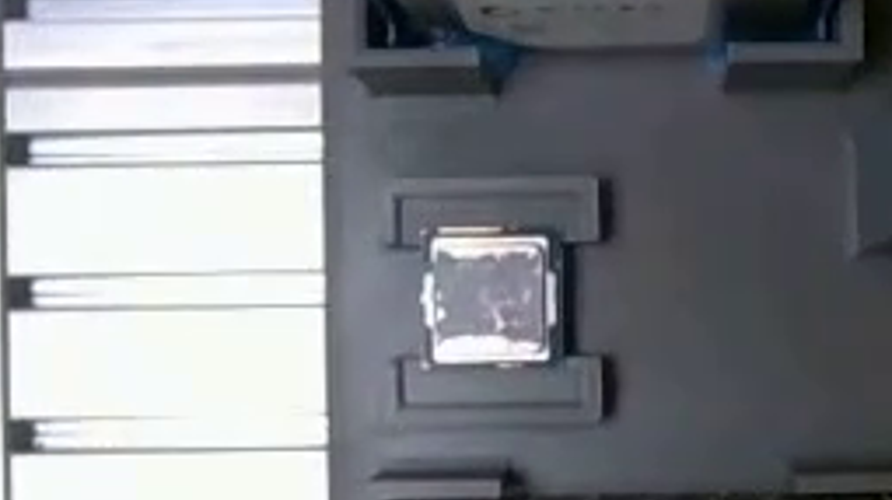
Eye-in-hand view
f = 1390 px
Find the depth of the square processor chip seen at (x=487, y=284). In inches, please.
14.1 inches.
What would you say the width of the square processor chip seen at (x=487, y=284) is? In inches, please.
1.3 inches.
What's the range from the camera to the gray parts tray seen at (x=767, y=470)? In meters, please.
0.369 meters.
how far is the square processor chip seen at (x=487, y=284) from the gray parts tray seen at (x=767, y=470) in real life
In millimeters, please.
89 millimeters.
